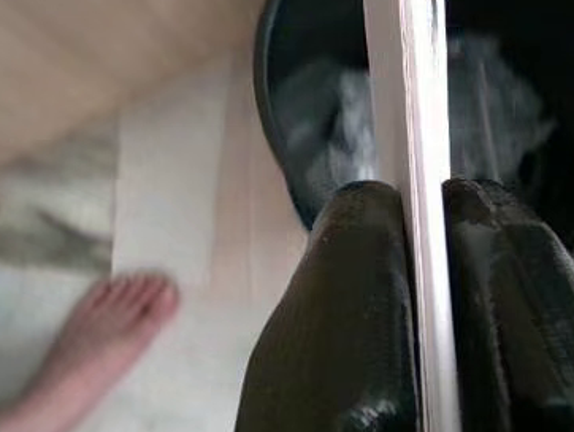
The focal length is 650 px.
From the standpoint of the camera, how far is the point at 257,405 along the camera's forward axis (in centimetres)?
6.2

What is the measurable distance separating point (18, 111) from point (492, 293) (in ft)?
1.941

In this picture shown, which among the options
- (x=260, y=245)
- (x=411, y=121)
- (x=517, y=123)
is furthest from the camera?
(x=260, y=245)

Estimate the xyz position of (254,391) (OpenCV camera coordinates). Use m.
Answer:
(-0.003, 0.016, 0.064)

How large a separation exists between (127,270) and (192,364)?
0.122 metres

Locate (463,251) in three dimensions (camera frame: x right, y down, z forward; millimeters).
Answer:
(20, 4, 70)

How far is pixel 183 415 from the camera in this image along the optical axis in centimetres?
71.2

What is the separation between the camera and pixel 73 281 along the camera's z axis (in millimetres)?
741

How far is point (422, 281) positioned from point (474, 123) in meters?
0.566

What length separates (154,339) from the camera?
0.719m

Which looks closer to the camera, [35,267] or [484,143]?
[484,143]

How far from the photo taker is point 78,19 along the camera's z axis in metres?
0.483

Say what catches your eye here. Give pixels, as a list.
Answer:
- flattened box (398, 77)

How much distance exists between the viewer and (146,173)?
733mm

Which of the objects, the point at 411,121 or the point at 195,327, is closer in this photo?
the point at 411,121

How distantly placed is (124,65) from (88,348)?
0.288 m

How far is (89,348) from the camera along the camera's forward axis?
2.282ft

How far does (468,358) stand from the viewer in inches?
2.60
